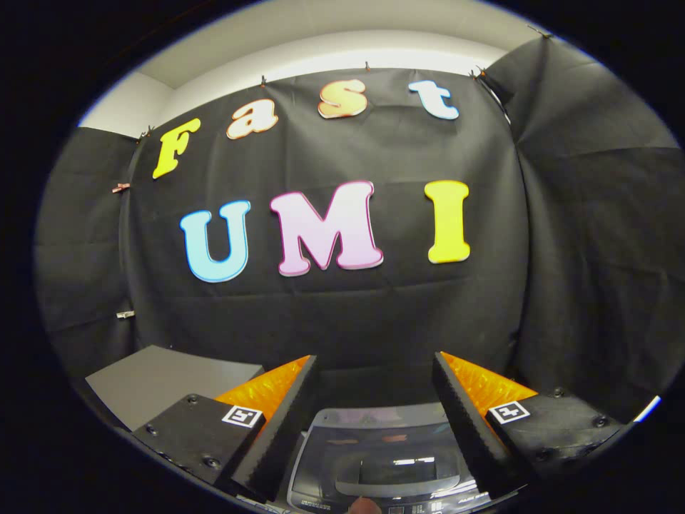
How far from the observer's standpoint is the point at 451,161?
27.53 inches

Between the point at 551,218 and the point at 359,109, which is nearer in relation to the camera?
the point at 551,218

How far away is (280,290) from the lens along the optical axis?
780 millimetres

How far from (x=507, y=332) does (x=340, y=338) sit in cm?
63.6

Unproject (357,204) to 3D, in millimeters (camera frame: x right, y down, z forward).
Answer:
(47, -196, 745)

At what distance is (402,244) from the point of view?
2.398 ft

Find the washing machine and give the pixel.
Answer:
(381,464)

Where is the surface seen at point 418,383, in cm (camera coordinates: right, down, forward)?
(26.8, 53.9, 71.8)

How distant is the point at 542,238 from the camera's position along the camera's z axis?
597 millimetres

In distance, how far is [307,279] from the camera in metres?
0.77

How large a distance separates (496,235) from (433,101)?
2.210ft

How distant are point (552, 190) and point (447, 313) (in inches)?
24.89

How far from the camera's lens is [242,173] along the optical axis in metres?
0.78

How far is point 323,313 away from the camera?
76.1 centimetres

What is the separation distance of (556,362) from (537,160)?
0.84 metres

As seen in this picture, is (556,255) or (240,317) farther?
(240,317)

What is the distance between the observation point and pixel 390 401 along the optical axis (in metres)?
0.73
